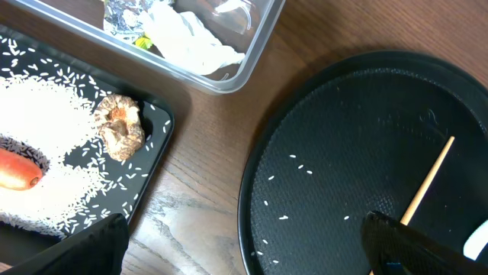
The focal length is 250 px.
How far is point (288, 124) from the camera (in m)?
0.278
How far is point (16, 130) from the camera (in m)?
0.246
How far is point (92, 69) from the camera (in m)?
0.254
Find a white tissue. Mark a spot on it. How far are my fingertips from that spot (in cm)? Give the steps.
Where the fingertips would meet: pixel (243, 225), depth ≈ 9.5 cm
White tissue: pixel (191, 48), depth ≈ 24.4 cm
Forward = object depth − fingertip depth = 24.4 − 9.5 = 14.9 cm
Right of the fingertips ≈ -5.4 cm
Down from the fingertips ≈ -12.2 cm
Total distance = √(forward² + right² + down²) = √(14.9² + (-5.4)² + (-12.2)²) = 20.0 cm
